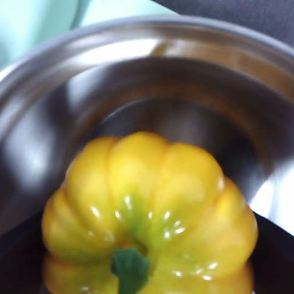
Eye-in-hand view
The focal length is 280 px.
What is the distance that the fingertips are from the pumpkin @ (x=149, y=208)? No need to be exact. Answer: 4 cm.
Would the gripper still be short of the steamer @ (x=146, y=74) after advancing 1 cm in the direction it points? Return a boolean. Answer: true
